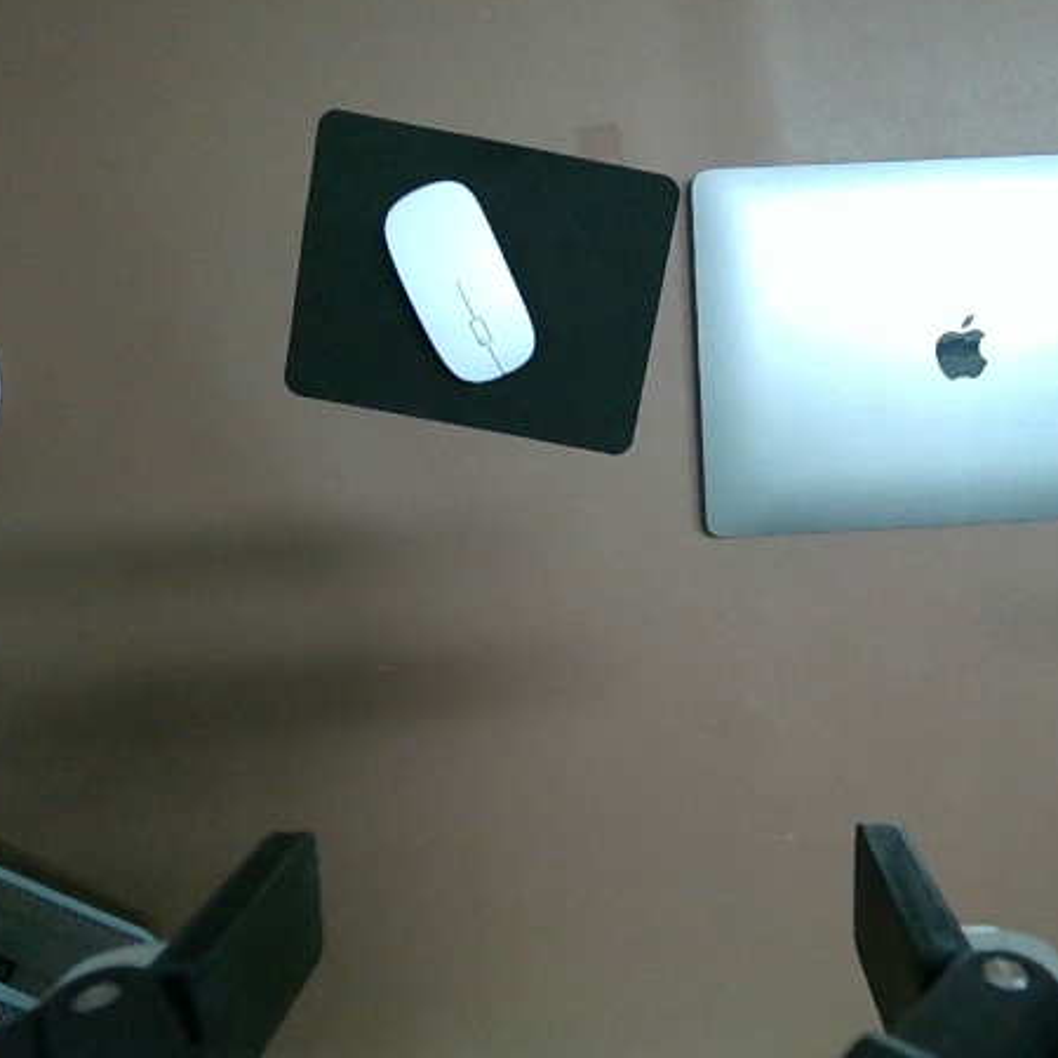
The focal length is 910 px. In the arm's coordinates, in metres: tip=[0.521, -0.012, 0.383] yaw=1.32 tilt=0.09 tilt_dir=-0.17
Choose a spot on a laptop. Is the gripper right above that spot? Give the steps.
Laptop: pixel (948, 342)
Spot straight below the gripper: (627, 491)
Offset right in the image ≈ 0.188 m
Offset up in the image ≈ 0.085 m
Image right, in the arm's axes = (cos(yaw), sin(yaw)) = (cos(1.32), sin(1.32)) = (0.248, 0.969)
Image up, in the arm's axes = (-sin(yaw), cos(yaw)) = (-0.969, 0.248)
Move = offset right · image right + offset up · image up = 0.188 · (0.248, 0.969) + 0.085 · (-0.969, 0.248) = (-0.036, 0.203) m
New position = tip + move = (0.521, -0.012) + (-0.036, 0.203) = (0.485, 0.191) m
Distance to move = √((-0.036)² + 0.203²) = 0.206 m
Lined up (within 0.02 m)? 0.206 ≥ 0.02, so no
